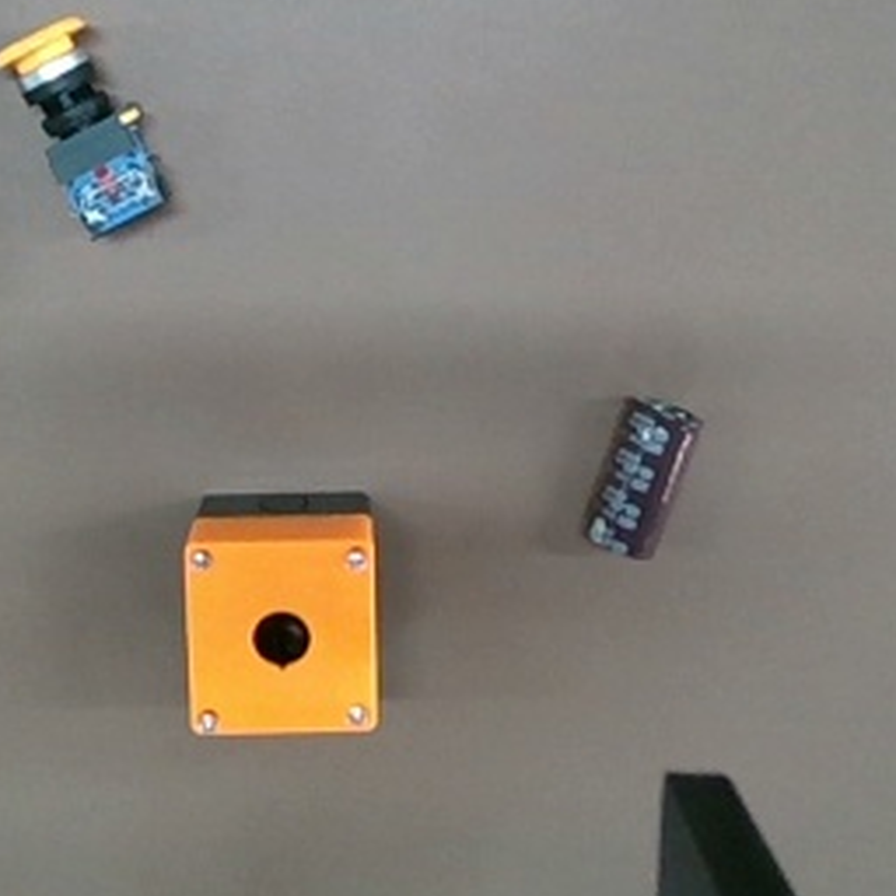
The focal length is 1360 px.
the orange box span across	0.07 m
